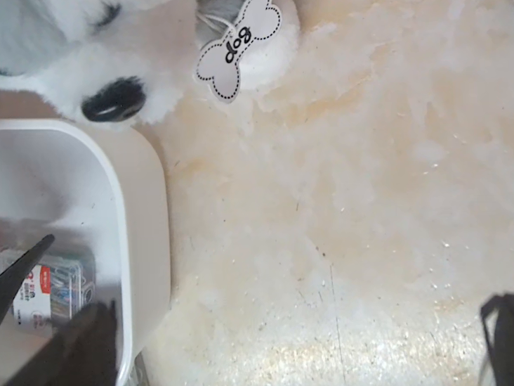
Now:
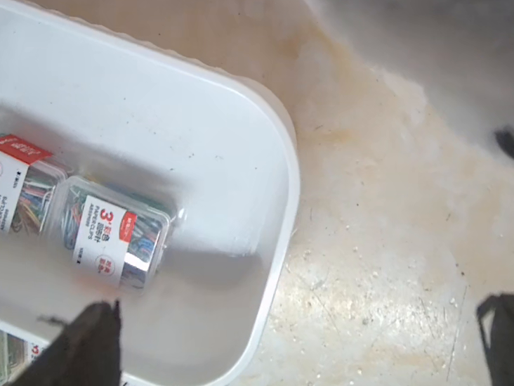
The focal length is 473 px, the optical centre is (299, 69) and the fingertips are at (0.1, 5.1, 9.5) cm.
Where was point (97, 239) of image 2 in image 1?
[27, 298]
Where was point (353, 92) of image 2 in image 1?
[194, 123]
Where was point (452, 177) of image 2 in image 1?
[290, 170]
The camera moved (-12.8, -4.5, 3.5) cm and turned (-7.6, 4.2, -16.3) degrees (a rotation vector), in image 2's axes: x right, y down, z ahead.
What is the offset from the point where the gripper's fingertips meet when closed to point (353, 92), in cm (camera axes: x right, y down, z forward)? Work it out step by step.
Match in image 1: (194, 123)
Lens distortion: small
Without the rotation = (194, 123) rotated by (7.6, -4.2, 16.3) degrees = (155, 24)
Shift in x = 155 - 353 = -198 px
Pixels from centre = 155 - 299 = -144 px
Depth = (focal length * move right - pixels from centre * move ahead) / shift = (473 * (-12.8) - (-144) * 3.5) / (-198) = (-6054.4 - (-504)) / (-198) = -5550.4 / (-198) = 28.0 cm
Right of the camera = (x - centre x) * depth / focal length = (353 - 299) * 28.0 / 473 = 3.2 cm
Down from the camera = (y - centre y) * depth / focal length = (92 - 69) * 28.0 / 473 = 1.4 cm
Offset = (right, down, depth) - fingertips = (3.2, 1.4, 28.0) - (0.1, 5.1, 9.5) = (3.1, -3.7, 18.5) cm
Between the fingers? no
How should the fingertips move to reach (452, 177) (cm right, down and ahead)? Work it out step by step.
Match in image 1: (290, 170)
Lens distortion: small
Without the rotation = (290, 170) rotated by (7.6, -4.2, 16.3) degrees = (237, 96)
Shift in x = 237 - 452 = -215 px
Pixels from centre = 237 - 299 = -62 px
Depth = (focal length * move right - pixels from centre * move ahead) / shift = (473 * (-12.8) - (-62) * 3.5) / (-215) = (-6054.4 - (-217)) / (-215) = -5837.4 / (-215) = 27.2 cm
Right of the camera: about 8.8 cm
Down from the camera: about 5.8 cm
Offset = (right, down, depth) - fingertips = (8.8, 5.8, 27.2) - (0.1, 5.1, 9.5) = (8.7, 0.7, 17.7) cm
Between the fingers? no
